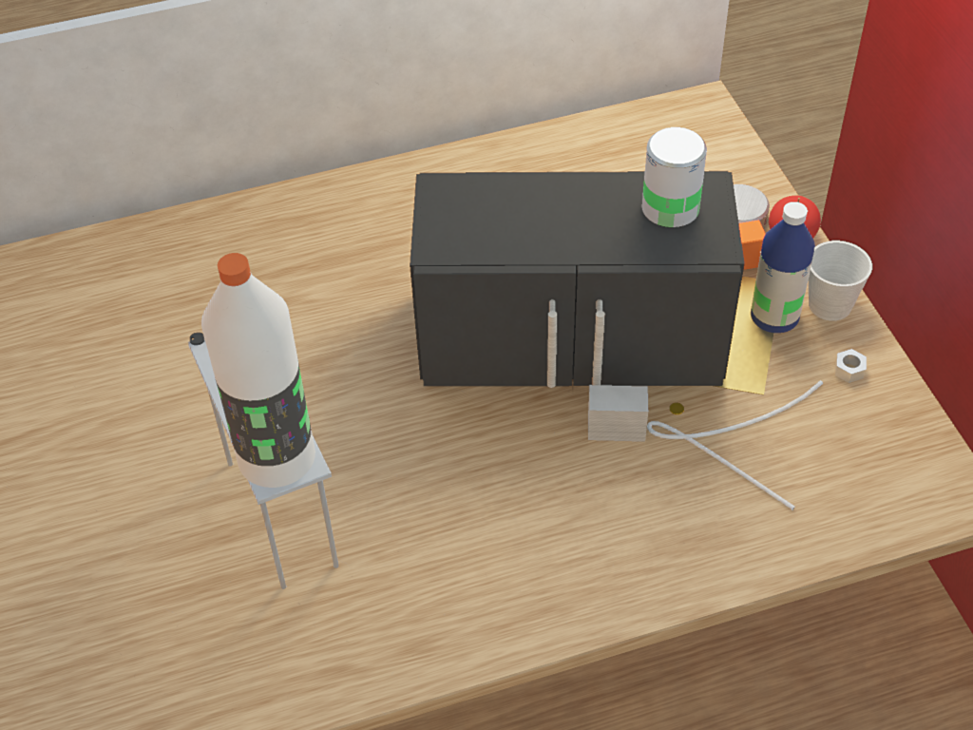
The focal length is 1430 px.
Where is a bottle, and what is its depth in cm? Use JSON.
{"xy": [783, 272], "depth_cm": 192.2}
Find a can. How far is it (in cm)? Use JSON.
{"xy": [674, 177], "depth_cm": 176.3}
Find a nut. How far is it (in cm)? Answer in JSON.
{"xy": [852, 360], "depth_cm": 196.9}
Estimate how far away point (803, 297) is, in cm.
198.0
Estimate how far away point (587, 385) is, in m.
1.955
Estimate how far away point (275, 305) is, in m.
1.422
